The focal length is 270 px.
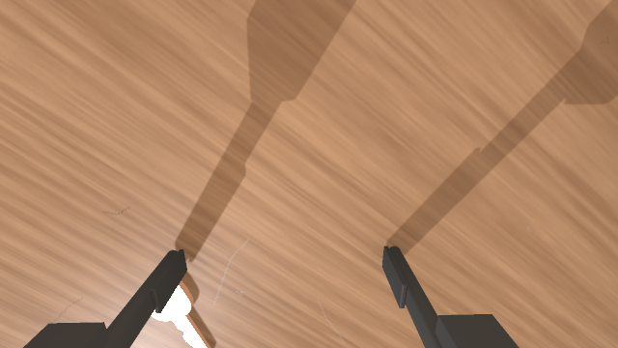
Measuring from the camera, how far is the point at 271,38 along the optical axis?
94 millimetres

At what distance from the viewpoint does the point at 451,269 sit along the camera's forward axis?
0.407 feet

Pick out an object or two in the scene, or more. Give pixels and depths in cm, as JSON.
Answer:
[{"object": "key", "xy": [182, 316], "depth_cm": 12.8}]

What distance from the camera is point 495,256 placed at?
12.2 centimetres

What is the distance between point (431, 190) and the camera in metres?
0.11

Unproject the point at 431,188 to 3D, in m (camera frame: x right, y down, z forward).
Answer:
(0.051, 0.006, 0.112)

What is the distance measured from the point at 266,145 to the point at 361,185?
0.04 metres

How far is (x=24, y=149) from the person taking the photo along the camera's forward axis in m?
0.11

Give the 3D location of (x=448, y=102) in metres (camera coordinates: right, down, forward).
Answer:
(0.053, -0.027, 0.101)

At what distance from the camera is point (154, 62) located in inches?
3.80

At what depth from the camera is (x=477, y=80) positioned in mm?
99

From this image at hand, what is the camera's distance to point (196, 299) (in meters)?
0.13
